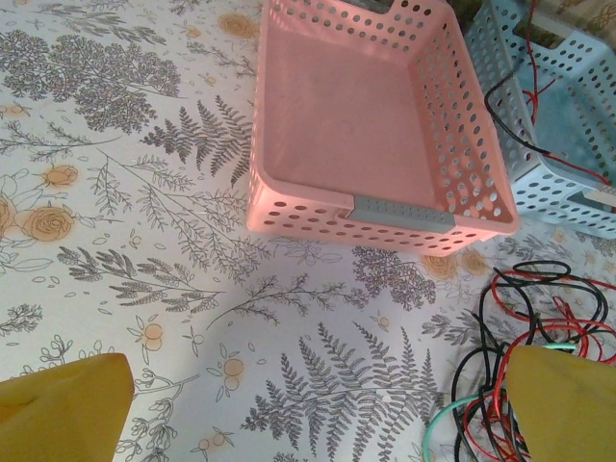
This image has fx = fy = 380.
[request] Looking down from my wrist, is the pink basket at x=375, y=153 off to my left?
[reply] nope
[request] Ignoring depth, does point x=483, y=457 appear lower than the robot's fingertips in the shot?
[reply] yep
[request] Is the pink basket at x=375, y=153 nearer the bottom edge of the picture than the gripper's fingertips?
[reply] nope
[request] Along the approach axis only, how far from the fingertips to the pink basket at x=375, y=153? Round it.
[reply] 12 inches
